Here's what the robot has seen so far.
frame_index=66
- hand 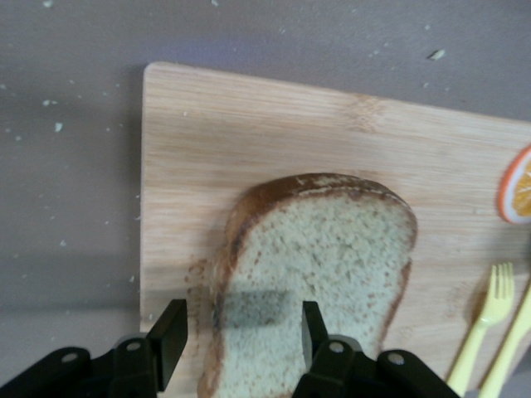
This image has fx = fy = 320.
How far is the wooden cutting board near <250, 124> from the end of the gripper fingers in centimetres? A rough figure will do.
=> 10 cm
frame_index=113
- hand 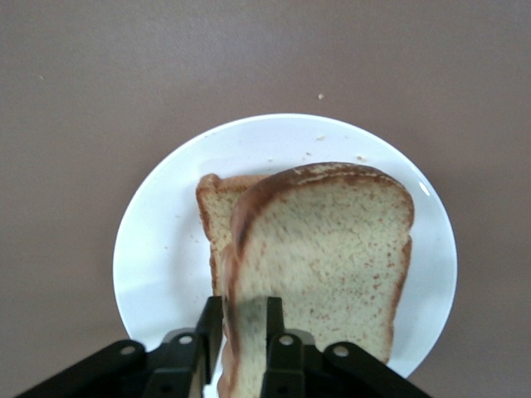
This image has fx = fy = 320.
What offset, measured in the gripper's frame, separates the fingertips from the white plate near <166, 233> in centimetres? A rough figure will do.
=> 5 cm to the left; 3 cm up; 4 cm forward
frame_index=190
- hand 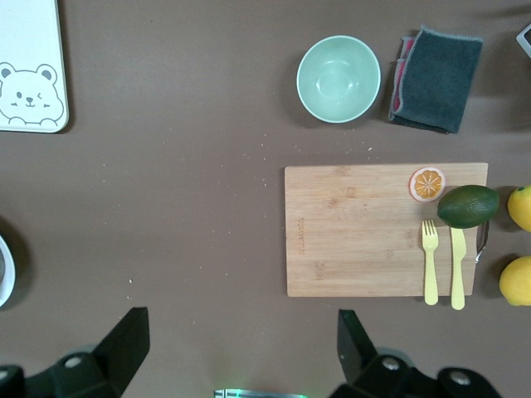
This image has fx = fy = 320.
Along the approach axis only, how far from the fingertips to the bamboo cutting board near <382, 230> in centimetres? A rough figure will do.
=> 38 cm
